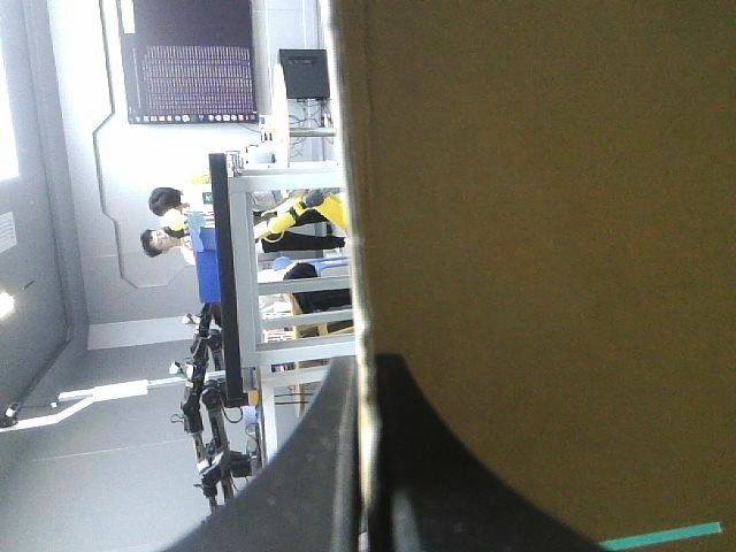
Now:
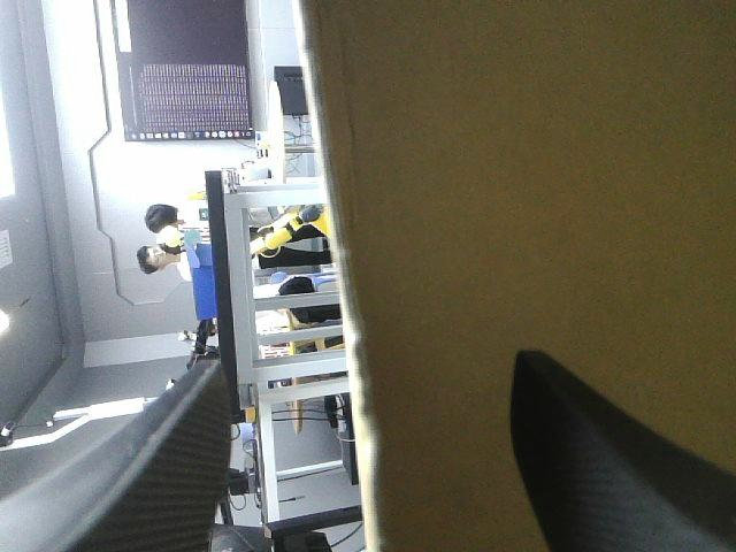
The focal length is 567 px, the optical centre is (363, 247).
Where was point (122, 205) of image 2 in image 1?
[126, 187]
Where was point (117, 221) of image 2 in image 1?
[121, 203]
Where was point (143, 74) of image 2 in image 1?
[147, 55]
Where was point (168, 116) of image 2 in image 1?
[172, 99]
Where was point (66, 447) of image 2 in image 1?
[70, 428]
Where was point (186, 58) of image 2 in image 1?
[191, 39]
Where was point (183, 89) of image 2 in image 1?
[187, 71]
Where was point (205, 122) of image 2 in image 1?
[209, 105]
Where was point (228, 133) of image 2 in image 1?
[232, 117]
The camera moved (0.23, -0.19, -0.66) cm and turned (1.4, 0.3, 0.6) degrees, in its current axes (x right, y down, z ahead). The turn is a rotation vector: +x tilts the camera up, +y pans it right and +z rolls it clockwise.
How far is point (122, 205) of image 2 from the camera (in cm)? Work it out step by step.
Same point in image 1: (126, 187)
Lens distortion: small
Without the rotation = (126, 187) rotated by (-1.4, -0.3, -0.6) degrees = (122, 203)
Shift in y = 203 - 205 = -2 px, too small to triangulate
Depth: about 437.6 cm
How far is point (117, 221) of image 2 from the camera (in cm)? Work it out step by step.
Same point in image 1: (121, 203)
Lens distortion: small
Without the rotation = (121, 203) rotated by (-1.4, -0.3, -0.6) degrees = (117, 219)
Shift in y = 219 - 221 = -2 px, too small to triangulate
Depth: about 439.3 cm
